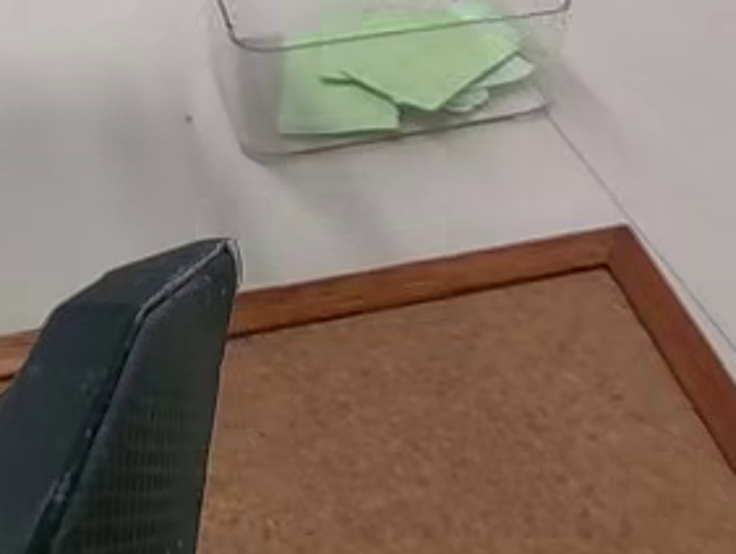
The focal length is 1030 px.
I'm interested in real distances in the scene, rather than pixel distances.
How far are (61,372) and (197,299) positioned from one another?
1.8 centimetres

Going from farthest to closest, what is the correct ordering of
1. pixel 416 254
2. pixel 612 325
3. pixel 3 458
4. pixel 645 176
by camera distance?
pixel 645 176, pixel 416 254, pixel 612 325, pixel 3 458

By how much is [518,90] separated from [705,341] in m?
0.167

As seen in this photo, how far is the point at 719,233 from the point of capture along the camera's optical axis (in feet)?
1.363

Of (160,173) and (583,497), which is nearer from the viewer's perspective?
(583,497)

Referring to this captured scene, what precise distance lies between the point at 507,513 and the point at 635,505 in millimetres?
38

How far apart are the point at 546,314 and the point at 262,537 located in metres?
0.126

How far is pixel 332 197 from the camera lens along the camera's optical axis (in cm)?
42.3

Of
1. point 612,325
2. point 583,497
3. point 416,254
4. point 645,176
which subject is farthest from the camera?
point 645,176

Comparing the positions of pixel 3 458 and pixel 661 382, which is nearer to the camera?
pixel 3 458

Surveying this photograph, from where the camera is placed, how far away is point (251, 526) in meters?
0.300

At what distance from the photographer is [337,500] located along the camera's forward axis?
0.307 metres

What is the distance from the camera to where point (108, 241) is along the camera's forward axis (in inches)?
15.73

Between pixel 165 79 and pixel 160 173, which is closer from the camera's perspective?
pixel 160 173

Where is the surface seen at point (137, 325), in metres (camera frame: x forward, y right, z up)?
(0.078, -0.017, -0.003)

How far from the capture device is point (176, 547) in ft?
0.284

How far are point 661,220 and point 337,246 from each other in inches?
5.35

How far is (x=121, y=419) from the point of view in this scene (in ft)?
0.236

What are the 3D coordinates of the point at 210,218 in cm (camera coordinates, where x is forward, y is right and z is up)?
(41.1, -6.1, 2.3)

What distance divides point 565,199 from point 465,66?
0.080 meters

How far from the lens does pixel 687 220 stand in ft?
1.387

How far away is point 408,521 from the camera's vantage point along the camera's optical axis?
303 mm

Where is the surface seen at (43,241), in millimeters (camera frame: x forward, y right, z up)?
(398, -122, 14)
